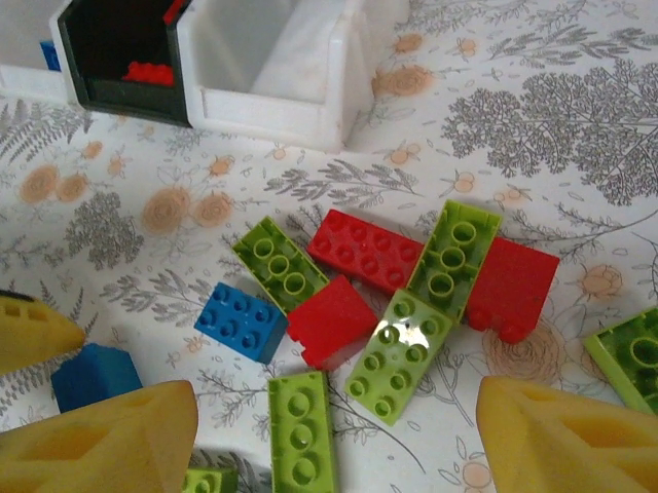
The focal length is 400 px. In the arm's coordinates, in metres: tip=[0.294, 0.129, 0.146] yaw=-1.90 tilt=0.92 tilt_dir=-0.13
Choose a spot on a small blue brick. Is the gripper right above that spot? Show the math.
Small blue brick: at (248, 324)
Going straight down, the gripper lands at: (397, 420)
Error right in the picture ~ -0.081 m
Error up in the picture ~ 0.054 m
Picture right, in the arm's axes = (cos(yaw), sin(yaw)) = (cos(-1.90), sin(-1.90)) = (-0.323, -0.946)
Picture up, in the arm's axes = (-sin(yaw), cos(yaw)) = (0.946, -0.323)
Move = error right * picture right + error up * picture up = -0.081 * (-0.323, -0.946) + 0.054 * (0.946, -0.323) = (0.077, 0.059) m
Goal = tip + move = (0.294, 0.129) + (0.077, 0.059) = (0.371, 0.188) m
Length of the move = sqrt(0.077**2 + 0.059**2) = 0.097 m
Lined up (within 0.02 m)? 0.097 >= 0.02, so no
